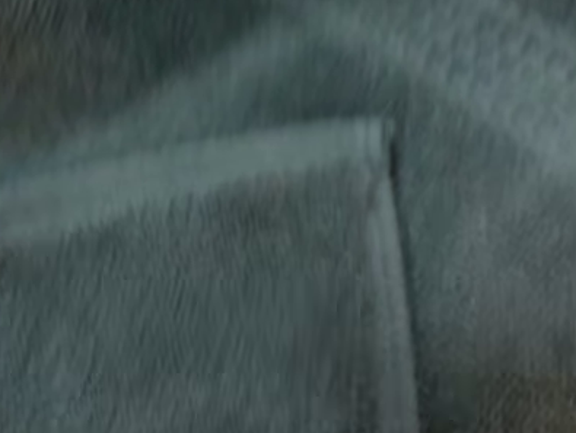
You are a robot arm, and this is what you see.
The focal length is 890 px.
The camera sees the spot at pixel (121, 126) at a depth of twenty-three centimetres.
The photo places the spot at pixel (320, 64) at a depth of twenty-one centimetres.
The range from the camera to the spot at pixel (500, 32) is twenty centimetres.
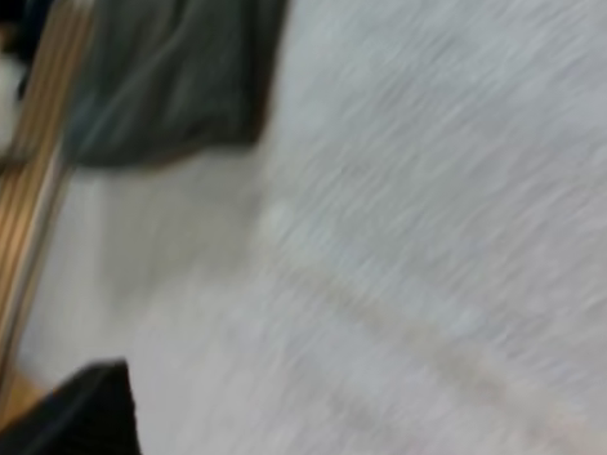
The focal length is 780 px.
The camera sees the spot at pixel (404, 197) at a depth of thirty-five centimetres.
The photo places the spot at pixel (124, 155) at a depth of forty-five centimetres.
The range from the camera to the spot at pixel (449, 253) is thirty-three centimetres.
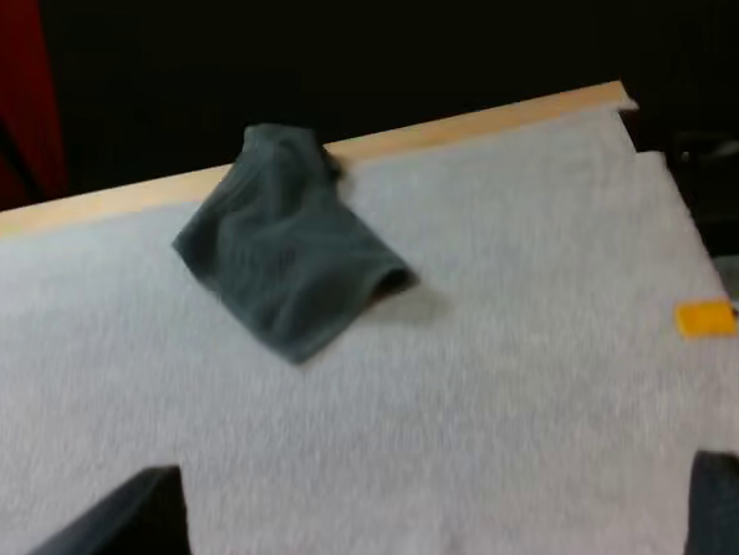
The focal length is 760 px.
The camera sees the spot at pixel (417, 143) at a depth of fifty-six centimetres.
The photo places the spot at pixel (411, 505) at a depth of thirty-nine centimetres.
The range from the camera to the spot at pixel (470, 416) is forty-one centimetres.
